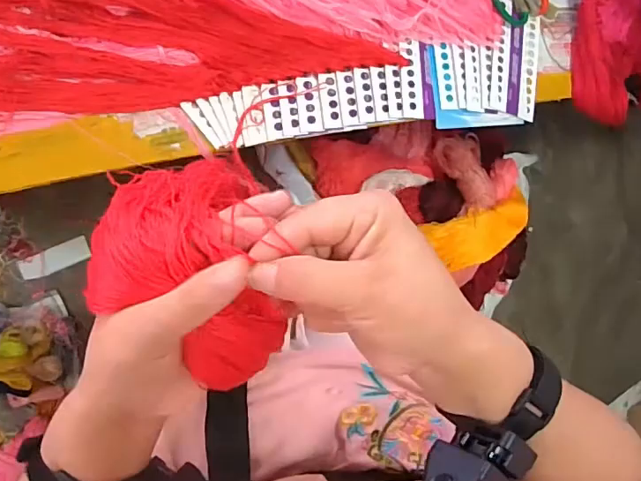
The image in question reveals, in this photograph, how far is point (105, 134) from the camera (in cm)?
56.4

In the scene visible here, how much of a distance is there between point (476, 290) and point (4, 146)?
888 millimetres

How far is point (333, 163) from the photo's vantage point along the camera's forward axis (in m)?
1.11

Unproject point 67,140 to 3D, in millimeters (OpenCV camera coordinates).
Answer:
(-279, -109, 549)

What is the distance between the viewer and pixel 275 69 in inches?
23.13

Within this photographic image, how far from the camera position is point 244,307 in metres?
0.25

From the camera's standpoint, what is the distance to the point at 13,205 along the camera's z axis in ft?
3.42

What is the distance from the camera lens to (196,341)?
0.785 ft

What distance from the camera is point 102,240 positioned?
0.769ft

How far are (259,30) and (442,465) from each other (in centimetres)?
46.9

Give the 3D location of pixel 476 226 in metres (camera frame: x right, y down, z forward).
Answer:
(0.293, -0.021, 0.989)

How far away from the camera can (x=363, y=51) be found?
60.9 cm

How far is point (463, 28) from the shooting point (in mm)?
646

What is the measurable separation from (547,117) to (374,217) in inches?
55.78

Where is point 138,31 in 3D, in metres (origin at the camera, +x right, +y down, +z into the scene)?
(-0.184, -0.215, 0.507)
